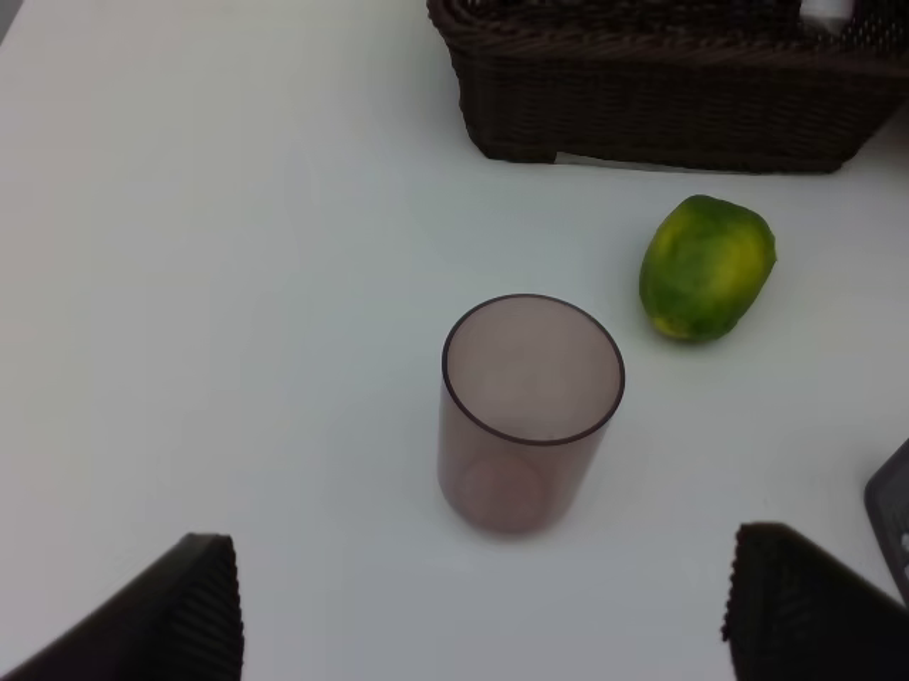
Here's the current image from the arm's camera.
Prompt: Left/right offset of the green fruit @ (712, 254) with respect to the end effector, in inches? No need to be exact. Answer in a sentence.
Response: The horizontal offset in the image from the tool tip to the green fruit @ (712, 254) is 5 inches right.

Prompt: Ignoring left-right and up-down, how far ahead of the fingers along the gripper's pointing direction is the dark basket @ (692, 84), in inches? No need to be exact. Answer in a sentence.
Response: Moving straight along its axis, the tool tip reaches the level of the dark basket @ (692, 84) after 15 inches.

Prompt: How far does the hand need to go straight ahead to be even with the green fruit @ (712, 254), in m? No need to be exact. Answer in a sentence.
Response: The approach-axis offset between the TCP and the green fruit @ (712, 254) is 0.31 metres.

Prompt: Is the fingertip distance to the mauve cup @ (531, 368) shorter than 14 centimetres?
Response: No.

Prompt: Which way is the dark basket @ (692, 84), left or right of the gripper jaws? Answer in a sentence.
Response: To bring the tool in line with the dark basket @ (692, 84), nudge it right.

